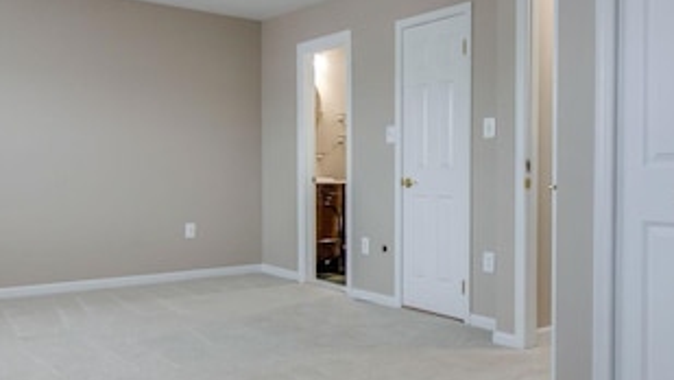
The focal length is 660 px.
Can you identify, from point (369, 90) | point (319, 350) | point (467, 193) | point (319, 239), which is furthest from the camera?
point (319, 239)

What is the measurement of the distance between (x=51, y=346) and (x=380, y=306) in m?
2.21

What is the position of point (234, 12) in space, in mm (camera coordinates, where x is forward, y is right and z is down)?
(6012, -903, -1578)

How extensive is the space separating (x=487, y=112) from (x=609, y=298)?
2.13 meters

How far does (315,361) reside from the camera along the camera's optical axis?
3.35 metres

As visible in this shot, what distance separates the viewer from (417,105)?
4.63 metres

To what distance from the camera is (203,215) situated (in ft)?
19.9

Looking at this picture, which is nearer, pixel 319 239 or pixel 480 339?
pixel 480 339

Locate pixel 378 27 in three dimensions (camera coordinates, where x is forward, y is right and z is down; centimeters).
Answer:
(498, 32, -121)

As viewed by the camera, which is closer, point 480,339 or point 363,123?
point 480,339

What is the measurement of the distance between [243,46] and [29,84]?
1.91 metres

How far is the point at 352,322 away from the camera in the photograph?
4268 millimetres

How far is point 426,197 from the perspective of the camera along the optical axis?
180 inches

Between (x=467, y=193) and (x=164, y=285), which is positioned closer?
(x=467, y=193)

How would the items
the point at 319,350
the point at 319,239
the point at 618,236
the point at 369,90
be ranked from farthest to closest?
the point at 319,239 → the point at 369,90 → the point at 319,350 → the point at 618,236

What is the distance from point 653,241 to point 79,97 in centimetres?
458

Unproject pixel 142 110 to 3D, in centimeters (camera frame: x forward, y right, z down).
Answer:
(571, -163, -67)

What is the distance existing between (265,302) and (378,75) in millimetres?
1885

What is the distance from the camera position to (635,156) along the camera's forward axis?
2.12 m

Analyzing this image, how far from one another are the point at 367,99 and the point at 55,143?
246 cm

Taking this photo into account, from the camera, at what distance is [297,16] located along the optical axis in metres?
5.88

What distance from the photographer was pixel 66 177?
5345 mm

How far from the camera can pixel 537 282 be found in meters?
3.75
